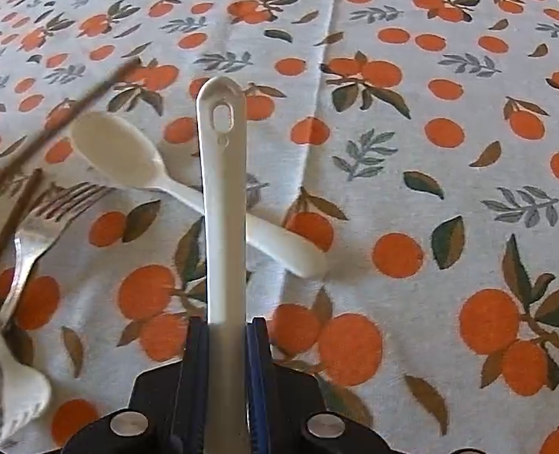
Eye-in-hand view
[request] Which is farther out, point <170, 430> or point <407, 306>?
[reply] point <407, 306>
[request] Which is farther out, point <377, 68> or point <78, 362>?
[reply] point <377, 68>
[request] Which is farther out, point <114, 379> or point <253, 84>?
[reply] point <253, 84>
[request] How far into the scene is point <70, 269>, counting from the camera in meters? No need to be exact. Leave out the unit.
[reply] 0.20
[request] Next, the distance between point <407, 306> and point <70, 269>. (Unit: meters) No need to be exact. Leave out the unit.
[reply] 0.15
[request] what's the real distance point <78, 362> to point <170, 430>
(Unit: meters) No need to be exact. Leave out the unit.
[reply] 0.11
